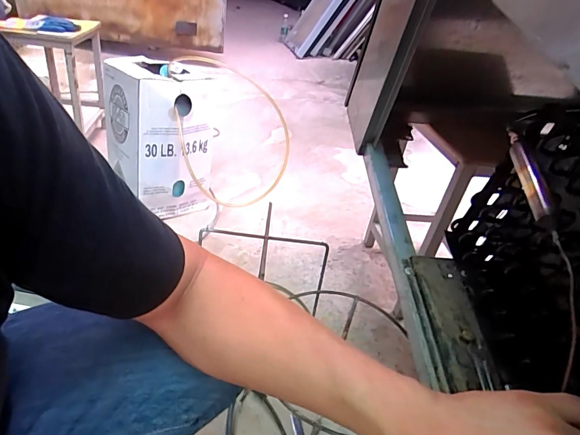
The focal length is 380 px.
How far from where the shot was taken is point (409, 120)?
832 mm

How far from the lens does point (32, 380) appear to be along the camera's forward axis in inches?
14.07

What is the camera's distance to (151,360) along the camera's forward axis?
1.198 ft

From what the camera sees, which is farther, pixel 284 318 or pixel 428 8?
pixel 428 8

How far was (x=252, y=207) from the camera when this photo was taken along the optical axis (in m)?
1.206

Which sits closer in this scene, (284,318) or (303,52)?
(284,318)

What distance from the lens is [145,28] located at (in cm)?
222.6

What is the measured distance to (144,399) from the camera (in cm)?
36.1

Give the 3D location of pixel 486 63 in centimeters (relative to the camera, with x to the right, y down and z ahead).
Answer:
(39.2, -31.1, 82.3)

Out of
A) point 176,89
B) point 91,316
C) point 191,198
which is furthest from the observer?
point 191,198

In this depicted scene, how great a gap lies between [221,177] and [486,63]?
0.898 meters

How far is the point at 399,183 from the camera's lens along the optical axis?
5.420ft

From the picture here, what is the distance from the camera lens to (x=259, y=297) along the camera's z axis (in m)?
0.341

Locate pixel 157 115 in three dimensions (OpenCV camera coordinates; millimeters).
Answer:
(-342, -262, 954)

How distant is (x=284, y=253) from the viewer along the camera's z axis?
3.646ft

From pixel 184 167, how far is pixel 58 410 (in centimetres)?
78.1

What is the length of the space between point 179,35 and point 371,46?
1245 mm

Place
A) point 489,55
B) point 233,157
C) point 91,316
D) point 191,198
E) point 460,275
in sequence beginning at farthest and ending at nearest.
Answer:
point 233,157
point 191,198
point 489,55
point 460,275
point 91,316

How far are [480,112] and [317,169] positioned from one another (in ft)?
2.534

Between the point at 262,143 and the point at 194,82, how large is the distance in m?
0.753

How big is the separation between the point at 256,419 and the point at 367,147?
0.536 metres

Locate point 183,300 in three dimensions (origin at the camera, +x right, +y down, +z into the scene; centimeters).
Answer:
(-9.5, 7.4, 33.4)

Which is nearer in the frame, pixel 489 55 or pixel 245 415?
pixel 245 415
